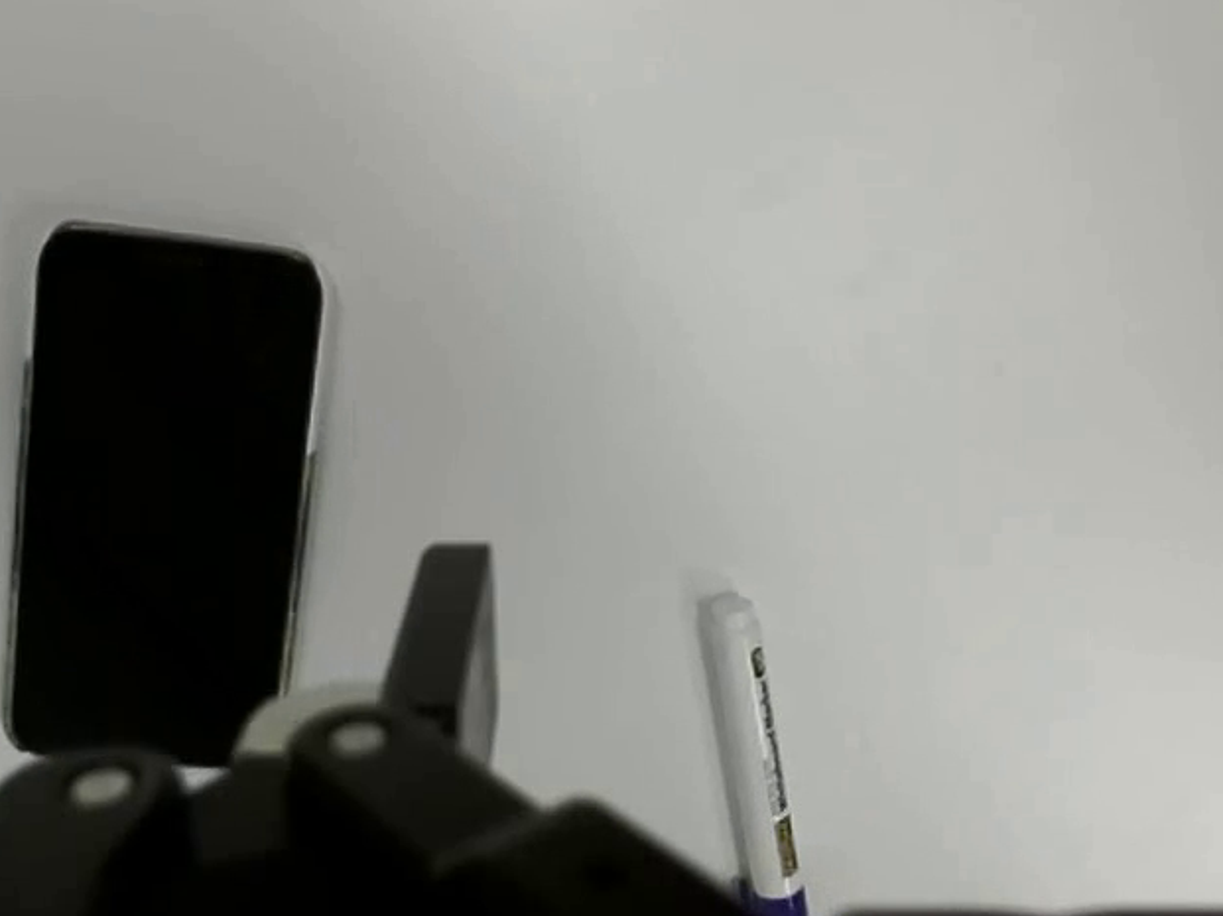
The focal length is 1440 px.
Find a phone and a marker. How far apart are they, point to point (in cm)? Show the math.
Phone: at (180, 318), depth ≈ 37.4 cm
Marker: at (731, 633), depth ≈ 41.8 cm
Offset in the image plane ≈ 17.1 cm
Depth offset = 41.8 − 37.4 = 4.4 cm
Total distance = √(offset in the image plane² + depth offset²) = √(17.1² + 4.4²) = 17.7 cm
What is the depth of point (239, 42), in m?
0.36
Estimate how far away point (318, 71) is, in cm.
36.7
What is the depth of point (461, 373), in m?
0.39
